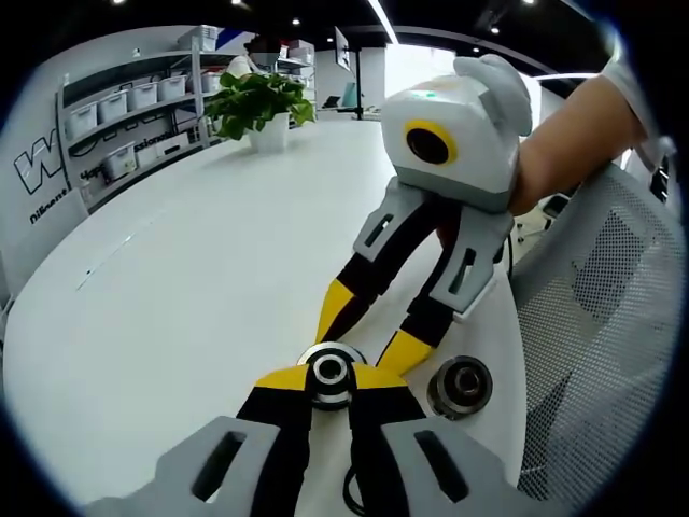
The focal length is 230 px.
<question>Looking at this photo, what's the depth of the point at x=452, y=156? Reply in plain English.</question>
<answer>The point at x=452, y=156 sits about 3.5in away.</answer>
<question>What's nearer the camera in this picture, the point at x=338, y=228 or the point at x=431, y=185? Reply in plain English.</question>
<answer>It looks like the point at x=431, y=185 is nearer.</answer>
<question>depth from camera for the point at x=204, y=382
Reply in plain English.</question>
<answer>Estimated at 4.9in.</answer>
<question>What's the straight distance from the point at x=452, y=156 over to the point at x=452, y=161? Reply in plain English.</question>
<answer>Approximately 0.1in.</answer>
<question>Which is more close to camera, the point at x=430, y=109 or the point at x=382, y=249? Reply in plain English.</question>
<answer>The point at x=430, y=109 sits closer.</answer>
